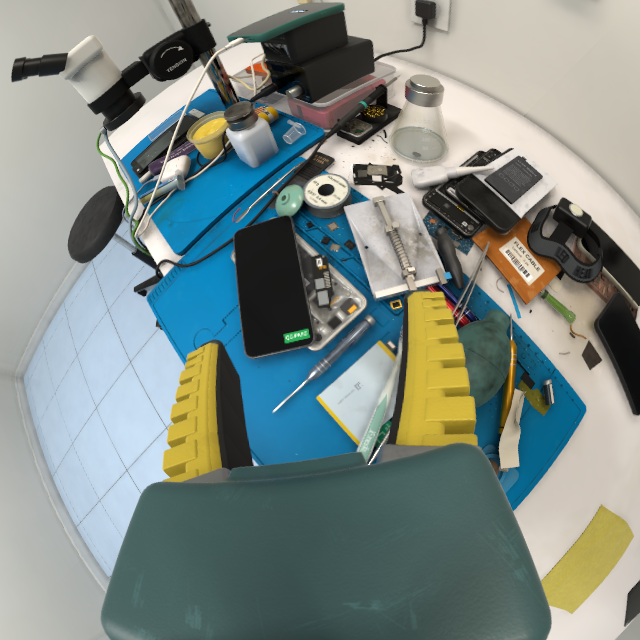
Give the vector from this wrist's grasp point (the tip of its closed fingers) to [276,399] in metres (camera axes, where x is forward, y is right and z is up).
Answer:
(0.134, -0.042, -0.069)

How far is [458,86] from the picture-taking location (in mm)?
367

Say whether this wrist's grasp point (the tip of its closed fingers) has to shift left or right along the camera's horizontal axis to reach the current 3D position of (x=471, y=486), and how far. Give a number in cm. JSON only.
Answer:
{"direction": "right", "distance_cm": 2.7}

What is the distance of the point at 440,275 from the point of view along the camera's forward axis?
0.832 ft

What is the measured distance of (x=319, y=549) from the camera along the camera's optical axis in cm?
3.3

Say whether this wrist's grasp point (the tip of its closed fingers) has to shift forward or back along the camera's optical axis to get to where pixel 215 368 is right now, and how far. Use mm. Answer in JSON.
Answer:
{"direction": "back", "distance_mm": 24}

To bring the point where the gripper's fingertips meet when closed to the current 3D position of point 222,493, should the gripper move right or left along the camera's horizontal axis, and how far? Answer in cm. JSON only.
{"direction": "left", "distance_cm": 1.7}

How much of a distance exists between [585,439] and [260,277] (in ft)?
1.404

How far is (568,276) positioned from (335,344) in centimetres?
28.6

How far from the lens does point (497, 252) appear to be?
0.269 m

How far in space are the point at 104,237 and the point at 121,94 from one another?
56.3 cm

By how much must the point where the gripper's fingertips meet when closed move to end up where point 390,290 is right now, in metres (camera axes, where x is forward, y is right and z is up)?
(0.123, 0.070, 0.040)

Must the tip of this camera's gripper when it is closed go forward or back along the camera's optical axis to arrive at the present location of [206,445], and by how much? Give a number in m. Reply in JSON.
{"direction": "back", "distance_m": 0.066}

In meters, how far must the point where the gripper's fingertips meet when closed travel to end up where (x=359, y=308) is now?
0.147

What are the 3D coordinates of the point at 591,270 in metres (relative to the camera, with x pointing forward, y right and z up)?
(0.211, 0.312, 0.057)

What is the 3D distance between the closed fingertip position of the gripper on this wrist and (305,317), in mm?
139

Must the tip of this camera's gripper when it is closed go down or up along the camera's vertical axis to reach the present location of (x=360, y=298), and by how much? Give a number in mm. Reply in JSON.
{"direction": "up", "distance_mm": 33}

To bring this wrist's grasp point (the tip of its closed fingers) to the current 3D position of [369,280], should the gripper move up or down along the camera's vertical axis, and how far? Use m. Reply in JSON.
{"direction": "up", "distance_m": 0.051}

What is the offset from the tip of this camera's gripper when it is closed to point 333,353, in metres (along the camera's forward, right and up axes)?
(0.126, 0.015, -0.021)

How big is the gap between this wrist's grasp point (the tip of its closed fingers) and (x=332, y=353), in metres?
0.129
